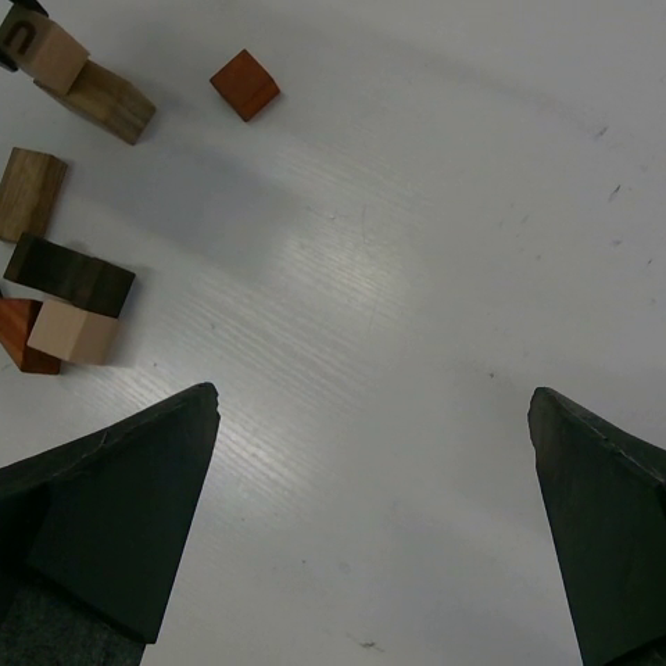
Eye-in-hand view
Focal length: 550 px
Measured sideways from the fingers, the position of the reddish-brown cube at 243,82 is 8.6 centimetres to the left.
The forward offset of the reddish-brown cube at 243,82 from the gripper's fingertips along the gripper's axis is 24.1 centimetres.
